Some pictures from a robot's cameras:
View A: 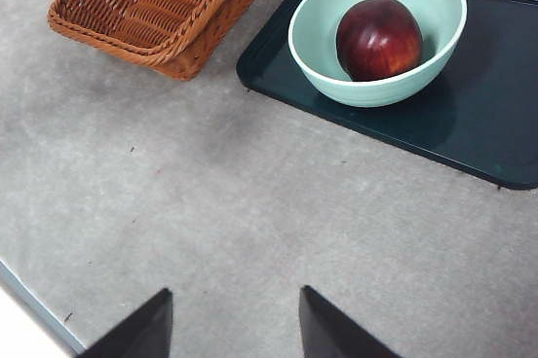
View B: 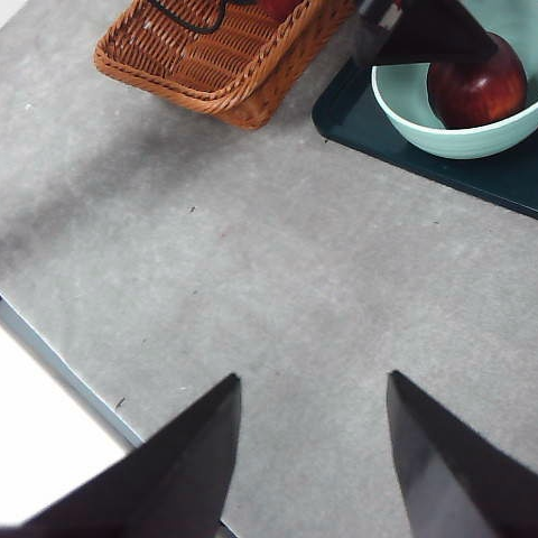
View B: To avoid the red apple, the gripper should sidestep left.
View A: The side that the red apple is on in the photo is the right.
